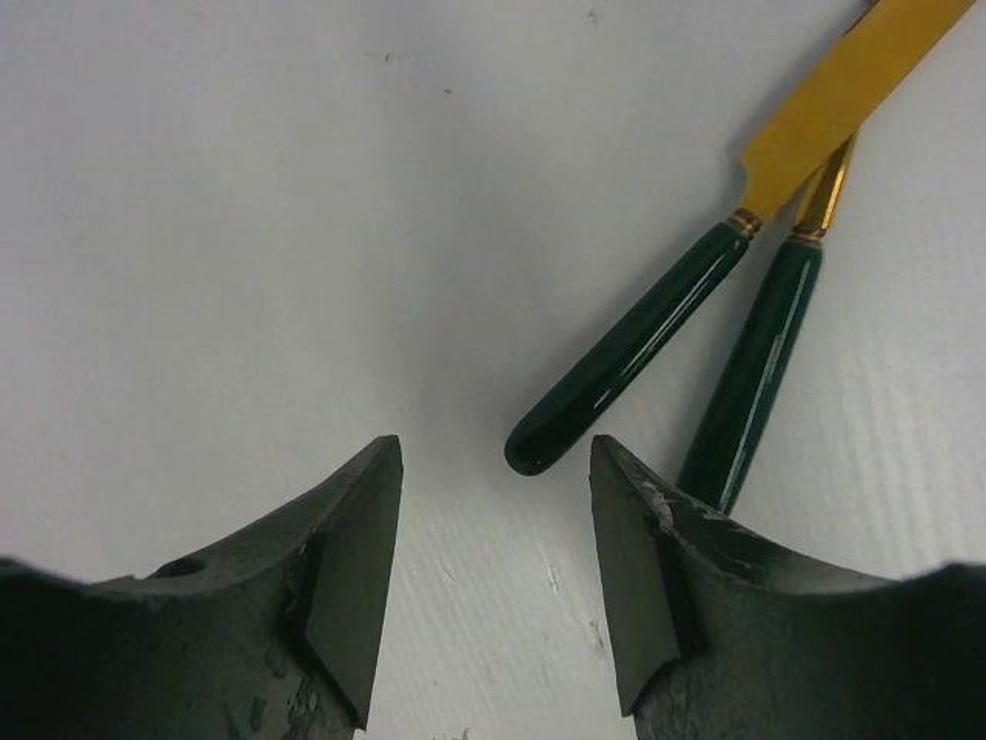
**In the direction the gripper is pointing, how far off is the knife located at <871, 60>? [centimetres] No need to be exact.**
approximately 5 centimeters

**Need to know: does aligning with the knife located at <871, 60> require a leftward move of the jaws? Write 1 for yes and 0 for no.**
0

